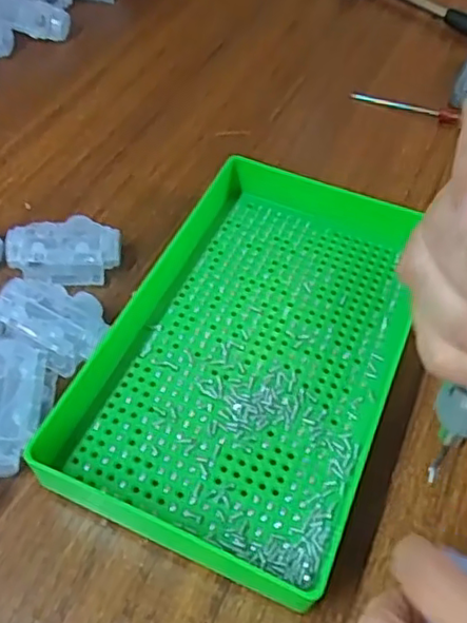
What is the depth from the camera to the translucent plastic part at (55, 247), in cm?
43.0
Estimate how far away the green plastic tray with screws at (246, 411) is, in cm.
37.5
